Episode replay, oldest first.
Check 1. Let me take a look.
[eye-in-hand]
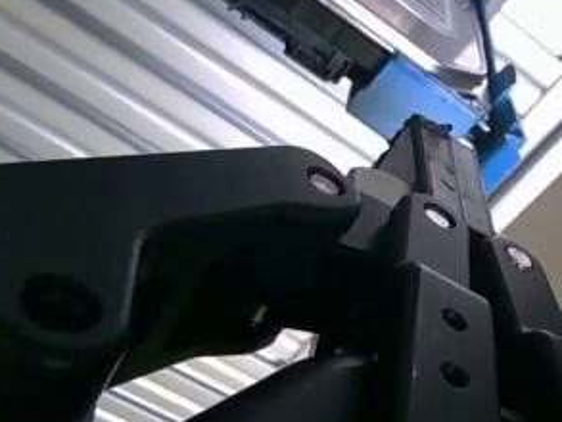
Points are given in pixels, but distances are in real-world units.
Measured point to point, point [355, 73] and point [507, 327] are ten centimetres apart.
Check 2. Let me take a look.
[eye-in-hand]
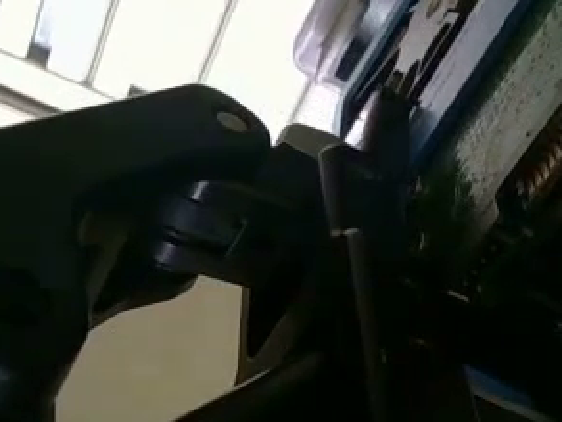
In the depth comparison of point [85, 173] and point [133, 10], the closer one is point [85, 173].
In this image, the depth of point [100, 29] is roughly thirty-one centimetres.
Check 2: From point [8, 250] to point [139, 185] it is two centimetres.
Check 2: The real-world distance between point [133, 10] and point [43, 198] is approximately twenty-three centimetres.
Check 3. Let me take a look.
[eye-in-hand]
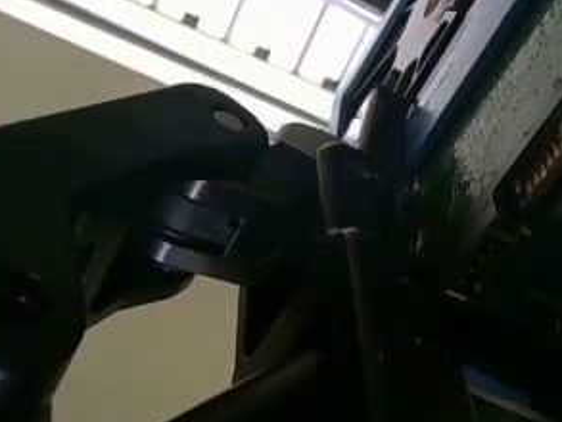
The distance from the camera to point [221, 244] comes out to ten centimetres.
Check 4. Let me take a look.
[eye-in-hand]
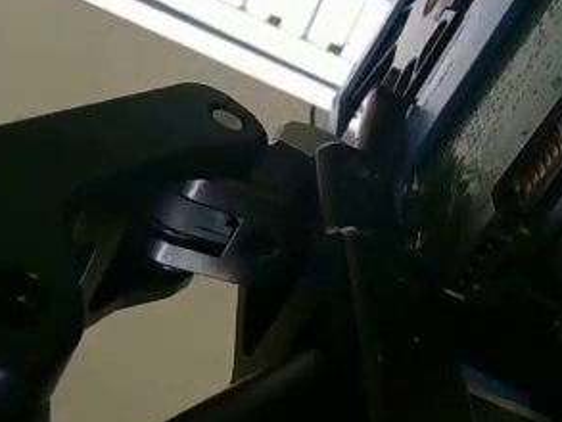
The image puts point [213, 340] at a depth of one hundred sixty-seven centimetres.
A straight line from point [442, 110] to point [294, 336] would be five centimetres long.
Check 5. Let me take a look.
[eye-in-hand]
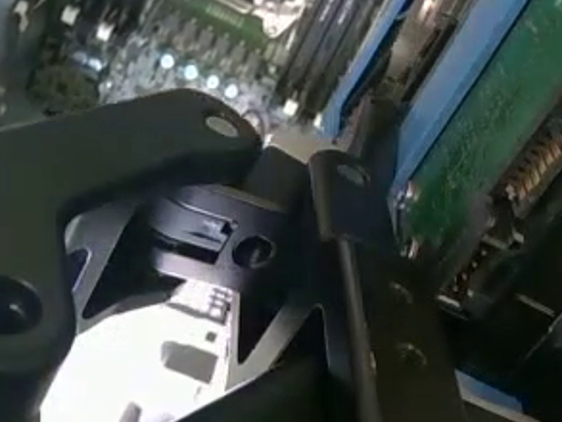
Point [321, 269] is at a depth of nine centimetres.
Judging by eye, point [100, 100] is fifty centimetres from the camera.
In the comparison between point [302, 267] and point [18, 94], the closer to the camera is point [302, 267].
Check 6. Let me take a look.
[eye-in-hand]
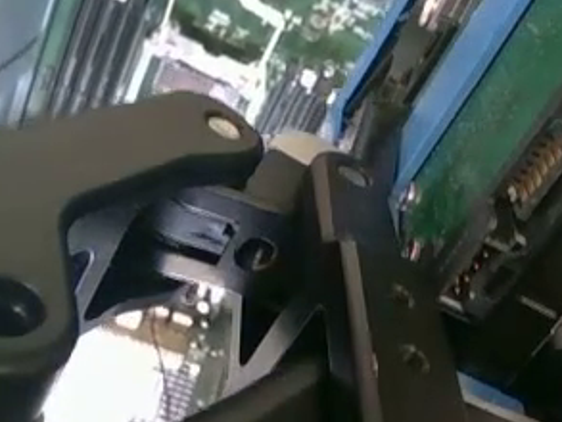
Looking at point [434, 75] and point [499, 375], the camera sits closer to point [499, 375].
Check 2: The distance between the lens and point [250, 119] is eleven centimetres.
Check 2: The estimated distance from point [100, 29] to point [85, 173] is twenty-three centimetres.
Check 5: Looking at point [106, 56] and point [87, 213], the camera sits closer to point [87, 213].
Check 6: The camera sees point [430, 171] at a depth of twelve centimetres.
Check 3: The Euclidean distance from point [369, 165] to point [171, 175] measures four centimetres.
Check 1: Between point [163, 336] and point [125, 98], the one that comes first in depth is point [163, 336].
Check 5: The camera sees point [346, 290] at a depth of nine centimetres.
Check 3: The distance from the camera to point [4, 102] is one hundred thirty-nine centimetres.
